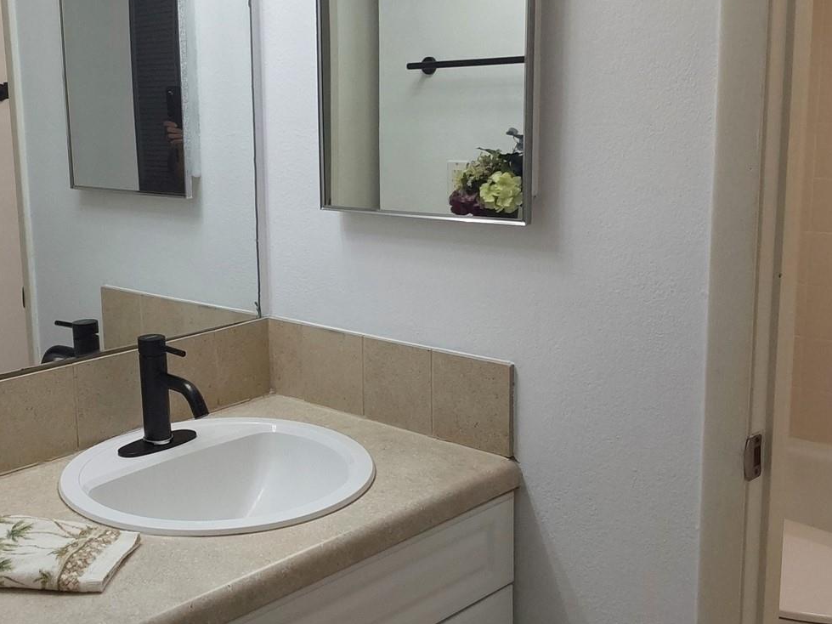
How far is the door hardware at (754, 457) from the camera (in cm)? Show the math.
Edge pixels: (752, 434), (752, 480)
True size ≈ 6.0 cm
Apparent size = 480 - 434 = 46 px
Focal length ≈ 1100 px
Depth = focal length · true size / apparent size = 1100 · 6.0 / 46 = 143.5 cm
